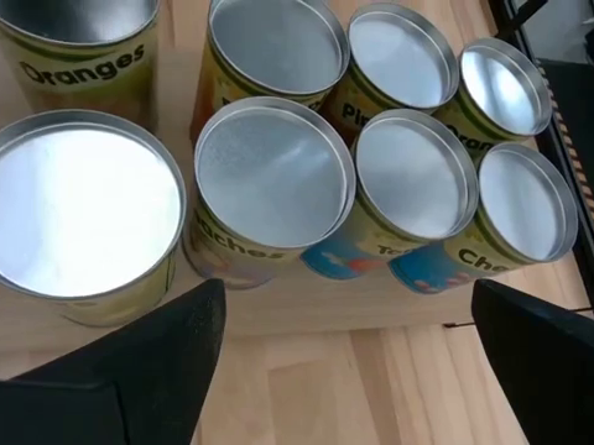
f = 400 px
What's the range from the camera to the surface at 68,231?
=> About 12.9 cm.
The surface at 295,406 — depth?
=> About 27.7 cm.
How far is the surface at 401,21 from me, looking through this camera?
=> About 22.5 cm.
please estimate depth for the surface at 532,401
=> About 8.0 cm.
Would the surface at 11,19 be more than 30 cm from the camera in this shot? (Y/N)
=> N.
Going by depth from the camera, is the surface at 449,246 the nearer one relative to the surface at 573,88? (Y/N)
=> Y.
